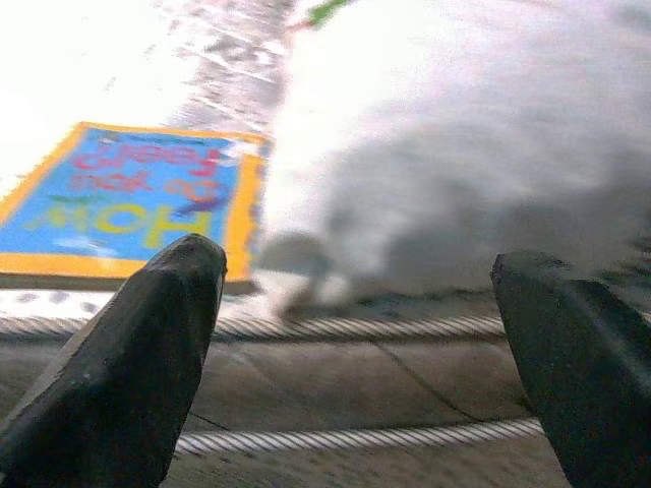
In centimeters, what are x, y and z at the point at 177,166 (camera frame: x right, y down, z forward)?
(-11.8, -5.9, 33.0)

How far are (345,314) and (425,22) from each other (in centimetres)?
14.6

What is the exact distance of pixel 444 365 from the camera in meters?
0.215

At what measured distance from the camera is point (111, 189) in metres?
0.298

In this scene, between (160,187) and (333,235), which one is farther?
(160,187)

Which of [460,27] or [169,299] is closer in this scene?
[169,299]

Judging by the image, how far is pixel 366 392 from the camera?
0.712ft

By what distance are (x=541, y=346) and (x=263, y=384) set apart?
6.36 inches

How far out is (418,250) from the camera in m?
0.181

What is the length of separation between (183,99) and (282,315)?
0.328m

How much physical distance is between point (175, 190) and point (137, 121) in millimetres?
137

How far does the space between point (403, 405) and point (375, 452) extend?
1.73 inches

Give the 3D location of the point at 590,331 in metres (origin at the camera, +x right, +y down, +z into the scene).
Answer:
(0.042, 0.014, 0.065)

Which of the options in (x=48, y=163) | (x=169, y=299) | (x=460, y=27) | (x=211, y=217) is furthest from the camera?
(x=48, y=163)

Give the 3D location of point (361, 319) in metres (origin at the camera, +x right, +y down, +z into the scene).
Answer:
(0.018, 0.040, 0.209)

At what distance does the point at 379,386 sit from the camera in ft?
0.709

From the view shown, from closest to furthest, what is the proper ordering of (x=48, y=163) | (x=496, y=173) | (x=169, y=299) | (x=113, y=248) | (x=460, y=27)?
1. (x=169, y=299)
2. (x=496, y=173)
3. (x=460, y=27)
4. (x=113, y=248)
5. (x=48, y=163)

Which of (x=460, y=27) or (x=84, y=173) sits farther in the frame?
(x=84, y=173)

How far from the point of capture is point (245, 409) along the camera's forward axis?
0.218 metres

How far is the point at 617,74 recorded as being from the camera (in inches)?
6.50

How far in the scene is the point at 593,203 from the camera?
0.170 metres

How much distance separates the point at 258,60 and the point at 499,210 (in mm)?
483

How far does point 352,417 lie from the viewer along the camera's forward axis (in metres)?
0.223
